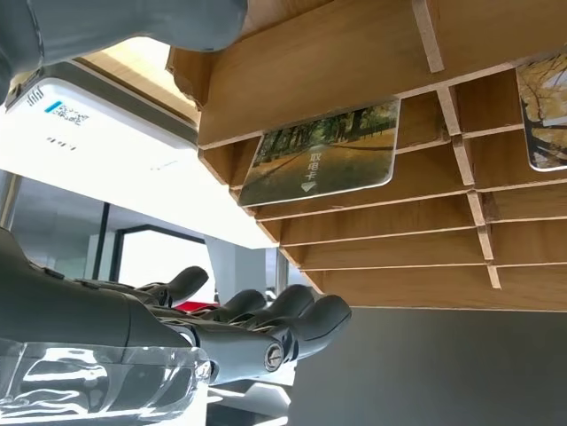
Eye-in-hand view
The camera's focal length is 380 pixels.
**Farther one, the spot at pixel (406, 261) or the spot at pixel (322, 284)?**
spot at pixel (322, 284)

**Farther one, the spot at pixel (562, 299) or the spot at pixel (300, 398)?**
spot at pixel (300, 398)

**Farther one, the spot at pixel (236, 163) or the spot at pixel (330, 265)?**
spot at pixel (330, 265)

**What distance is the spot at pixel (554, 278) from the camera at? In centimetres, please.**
18.4

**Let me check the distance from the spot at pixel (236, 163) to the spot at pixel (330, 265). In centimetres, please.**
7.8

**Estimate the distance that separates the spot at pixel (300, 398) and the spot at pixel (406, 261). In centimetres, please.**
18.0

